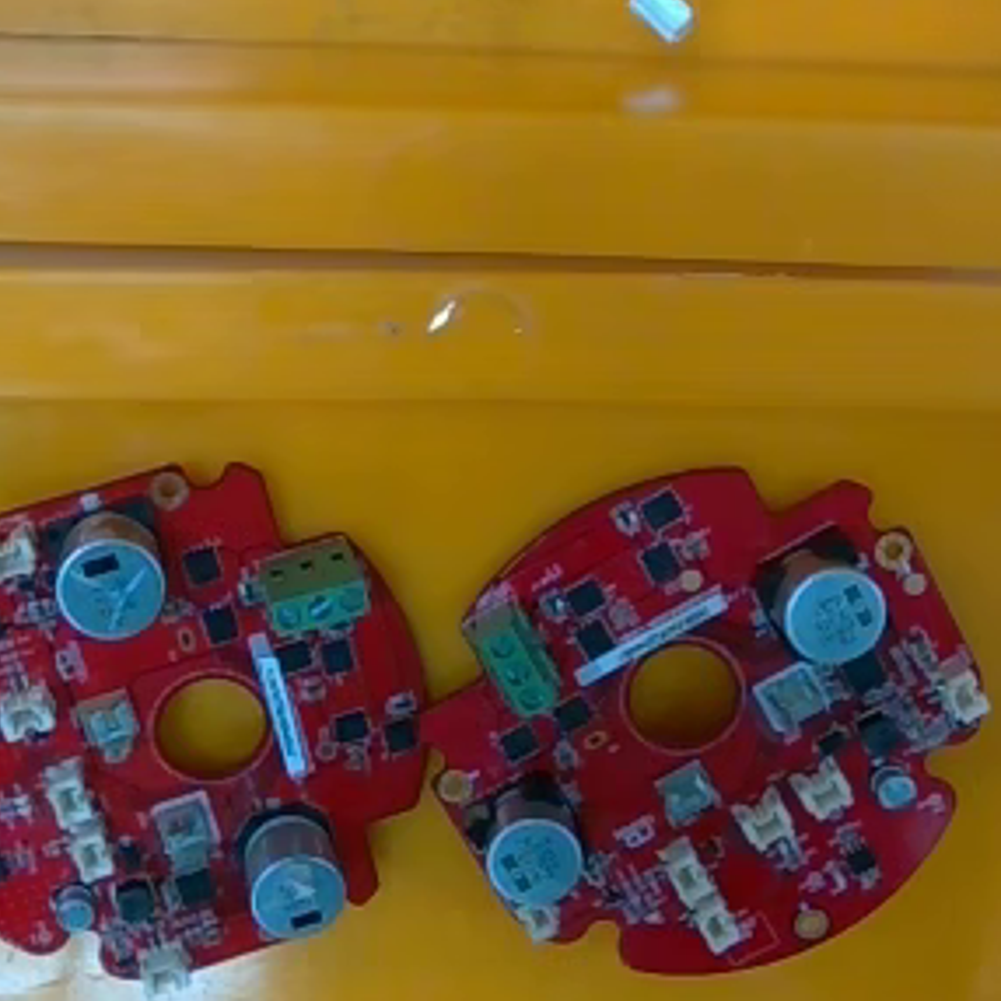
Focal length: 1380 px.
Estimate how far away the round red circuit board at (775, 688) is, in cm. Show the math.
True size ≈ 9.0 cm
Edge pixels: (466, 842), (942, 605)
Apparent size = √((942 - 466)² + (842 - 605)²) = 532 px
Depth = focal length · true size / apparent size = 1380 · 9.0 / 532 = 23.3 cm
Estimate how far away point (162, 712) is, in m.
0.234
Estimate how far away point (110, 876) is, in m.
0.238
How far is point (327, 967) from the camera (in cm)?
26.5
